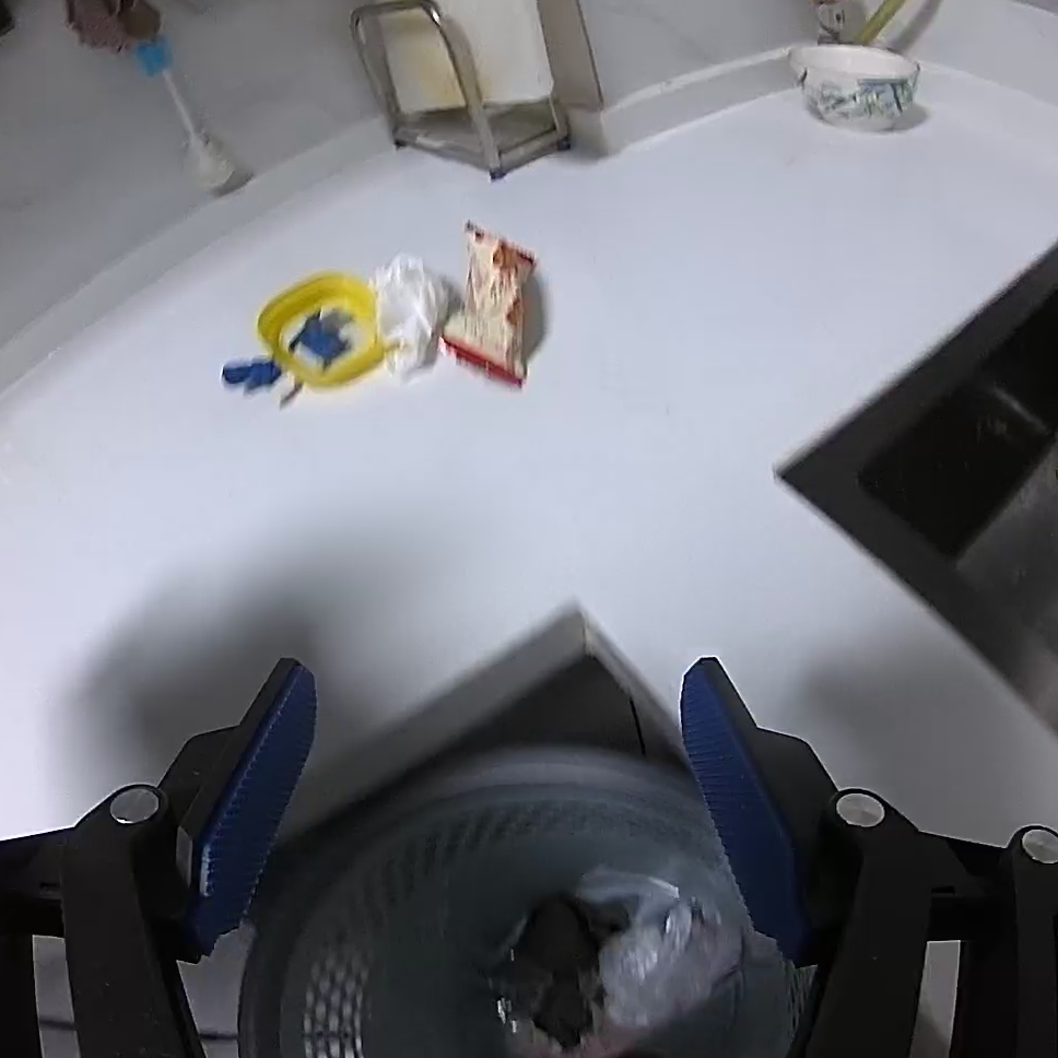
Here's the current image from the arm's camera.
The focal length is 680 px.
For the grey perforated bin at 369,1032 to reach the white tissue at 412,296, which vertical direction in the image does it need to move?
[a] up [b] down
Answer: a
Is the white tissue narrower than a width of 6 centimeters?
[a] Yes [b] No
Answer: a
